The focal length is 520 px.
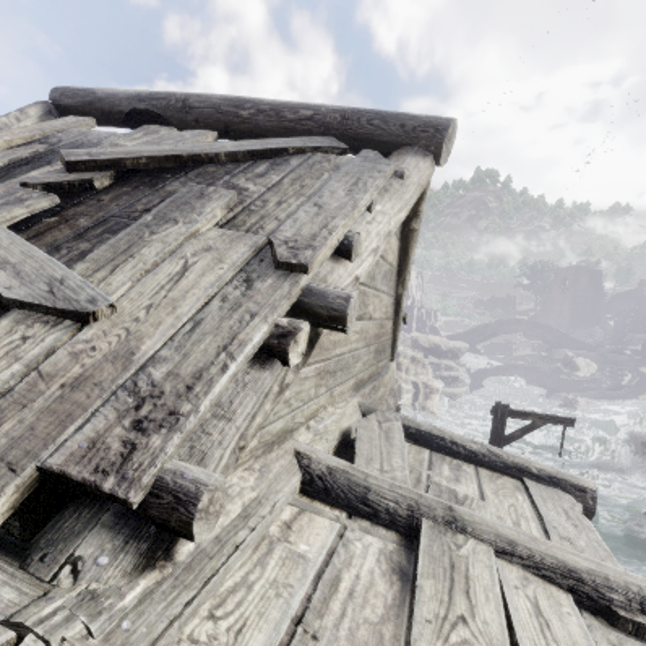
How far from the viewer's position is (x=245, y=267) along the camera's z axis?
2945mm

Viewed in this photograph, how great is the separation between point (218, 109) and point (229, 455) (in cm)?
489

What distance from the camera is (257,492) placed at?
249 cm

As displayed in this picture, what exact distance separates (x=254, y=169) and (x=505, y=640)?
12.3 feet

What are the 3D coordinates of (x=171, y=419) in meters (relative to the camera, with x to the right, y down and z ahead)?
(-0.57, 0.36, 1.85)

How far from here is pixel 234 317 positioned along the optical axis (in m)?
2.49

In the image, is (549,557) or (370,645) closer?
(370,645)

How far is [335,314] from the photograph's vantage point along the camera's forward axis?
2.75 meters

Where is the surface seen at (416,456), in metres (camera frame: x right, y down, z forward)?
(0.83, 1.23, 4.75)

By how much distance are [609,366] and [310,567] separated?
64.0 m

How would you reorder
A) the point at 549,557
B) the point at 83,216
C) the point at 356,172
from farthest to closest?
the point at 356,172 → the point at 83,216 → the point at 549,557

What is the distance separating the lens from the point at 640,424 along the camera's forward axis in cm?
3425

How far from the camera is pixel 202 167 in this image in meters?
4.49

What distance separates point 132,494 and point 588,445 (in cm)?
3487

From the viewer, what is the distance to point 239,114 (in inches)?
230

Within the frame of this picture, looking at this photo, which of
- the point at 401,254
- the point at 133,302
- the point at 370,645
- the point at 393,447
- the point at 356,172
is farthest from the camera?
the point at 401,254

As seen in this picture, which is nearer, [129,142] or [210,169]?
[210,169]

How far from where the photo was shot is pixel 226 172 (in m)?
4.39

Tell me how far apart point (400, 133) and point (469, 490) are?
3.35 meters

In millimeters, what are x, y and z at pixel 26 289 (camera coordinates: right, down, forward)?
(-1455, -166, 2417)

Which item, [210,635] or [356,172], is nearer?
[210,635]

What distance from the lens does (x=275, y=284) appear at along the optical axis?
9.13 ft

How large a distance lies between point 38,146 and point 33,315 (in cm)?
333
